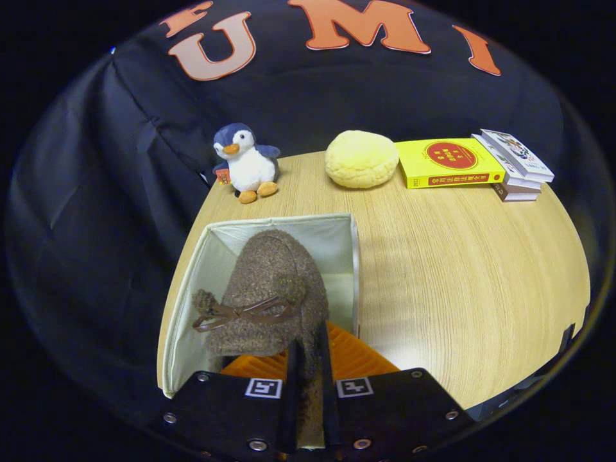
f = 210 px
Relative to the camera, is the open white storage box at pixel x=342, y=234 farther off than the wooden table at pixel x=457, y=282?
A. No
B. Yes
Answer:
A.
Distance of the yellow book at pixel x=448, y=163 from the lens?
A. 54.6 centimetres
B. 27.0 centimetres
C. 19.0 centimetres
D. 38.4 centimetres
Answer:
D.
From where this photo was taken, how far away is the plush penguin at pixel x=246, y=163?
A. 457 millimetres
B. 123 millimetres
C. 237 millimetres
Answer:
A.
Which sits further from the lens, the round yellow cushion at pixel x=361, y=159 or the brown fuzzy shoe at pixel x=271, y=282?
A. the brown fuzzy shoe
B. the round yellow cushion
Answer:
B.
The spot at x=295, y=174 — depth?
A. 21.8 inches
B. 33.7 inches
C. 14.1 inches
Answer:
A.
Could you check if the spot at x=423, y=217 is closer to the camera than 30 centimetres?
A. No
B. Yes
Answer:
A.
